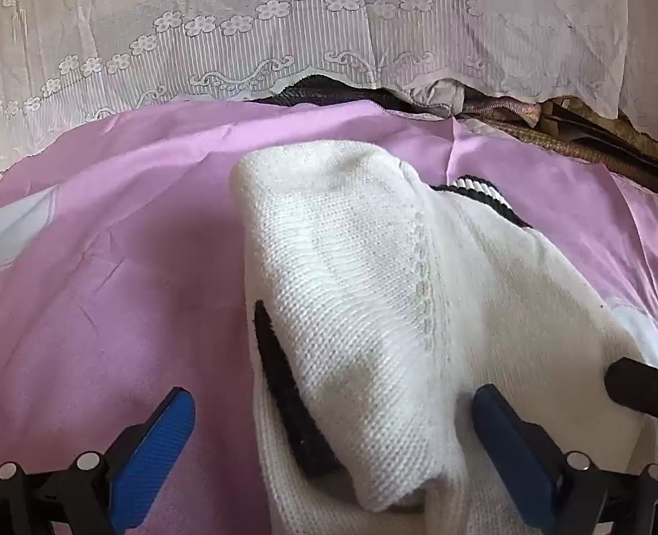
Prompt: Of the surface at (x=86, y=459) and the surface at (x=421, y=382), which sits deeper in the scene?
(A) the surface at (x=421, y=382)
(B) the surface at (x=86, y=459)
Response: A

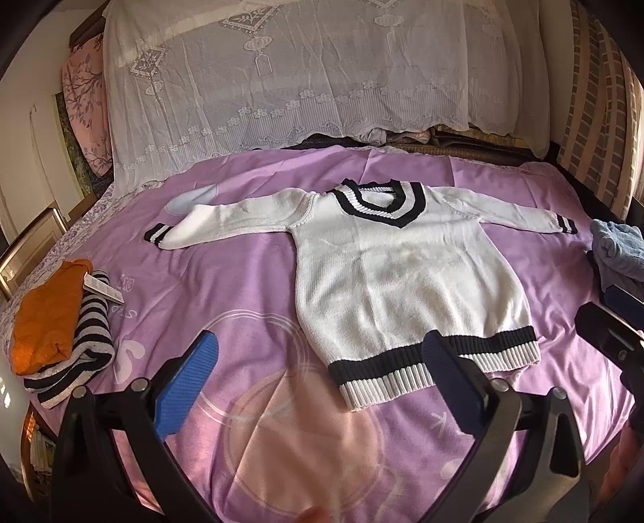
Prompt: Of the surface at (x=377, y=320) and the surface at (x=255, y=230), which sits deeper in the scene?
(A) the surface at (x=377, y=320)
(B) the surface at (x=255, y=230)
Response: B

